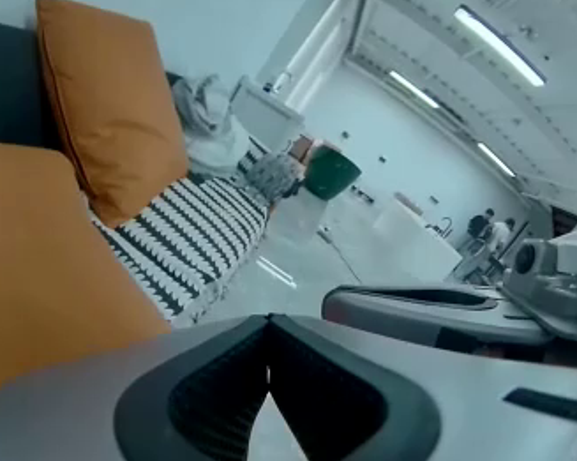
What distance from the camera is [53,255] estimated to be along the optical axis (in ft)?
0.711

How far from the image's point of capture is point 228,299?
1.148 meters

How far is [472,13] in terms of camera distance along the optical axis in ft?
5.837

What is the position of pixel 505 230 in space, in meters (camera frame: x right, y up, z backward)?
(4.863, -0.178, -5.175)

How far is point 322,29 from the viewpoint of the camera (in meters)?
2.917

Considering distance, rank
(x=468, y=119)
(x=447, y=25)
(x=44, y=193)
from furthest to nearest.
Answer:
(x=468, y=119)
(x=447, y=25)
(x=44, y=193)

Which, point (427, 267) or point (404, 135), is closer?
point (427, 267)

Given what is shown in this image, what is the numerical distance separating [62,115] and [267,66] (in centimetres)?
188.7

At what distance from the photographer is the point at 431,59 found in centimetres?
375.9

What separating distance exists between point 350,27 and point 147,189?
4.926m

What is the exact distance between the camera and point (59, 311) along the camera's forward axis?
18.1 cm

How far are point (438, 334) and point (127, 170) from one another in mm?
620

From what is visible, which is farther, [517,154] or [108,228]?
[517,154]

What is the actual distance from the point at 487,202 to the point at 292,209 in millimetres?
5515

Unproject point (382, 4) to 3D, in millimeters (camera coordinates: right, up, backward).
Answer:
(1469, 3266, -2973)

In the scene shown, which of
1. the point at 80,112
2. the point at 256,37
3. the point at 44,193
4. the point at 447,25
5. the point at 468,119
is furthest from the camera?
the point at 468,119

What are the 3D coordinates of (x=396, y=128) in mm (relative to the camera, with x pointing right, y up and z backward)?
(2344, 2124, -5222)

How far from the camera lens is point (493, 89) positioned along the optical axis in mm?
3315

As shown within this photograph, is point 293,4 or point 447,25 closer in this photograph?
point 293,4

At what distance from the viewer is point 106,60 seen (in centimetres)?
44.1

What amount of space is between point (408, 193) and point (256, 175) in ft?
17.692

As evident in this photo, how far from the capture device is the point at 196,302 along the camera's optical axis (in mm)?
544

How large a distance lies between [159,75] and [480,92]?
520.8 centimetres
